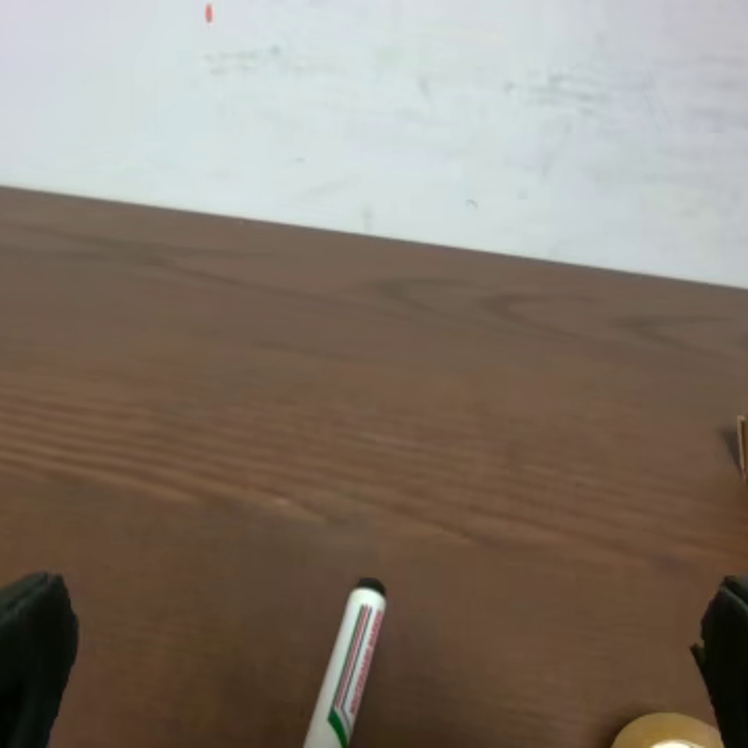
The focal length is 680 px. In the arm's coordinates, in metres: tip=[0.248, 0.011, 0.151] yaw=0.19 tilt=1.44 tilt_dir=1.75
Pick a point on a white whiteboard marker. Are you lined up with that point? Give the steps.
White whiteboard marker: at (364, 611)
Where the gripper would land if it went straight down: below the image
Error right in the image ~ 0.010 m
Error up in the image ~ 0.110 m
Image right, in the arm's axes = (cos(yaw), sin(yaw)) = (cos(0.19), sin(0.19)) = (0.982, 0.189)
Image up, in the arm's axes = (-sin(yaw), cos(yaw)) = (-0.189, 0.982)
Move = error right * image right + error up * image up = 0.010 * (0.982, 0.189) + 0.110 * (-0.189, 0.982) = (-0.011, 0.110) m
New position = tip + move = (0.248, 0.011) + (-0.011, 0.110) = (0.237, 0.121) m
Length of the move = sqrt((-0.011)**2 + 0.110**2) = 0.111 m
Lined up (within 0.02 m)? 0.111 >= 0.02, so no
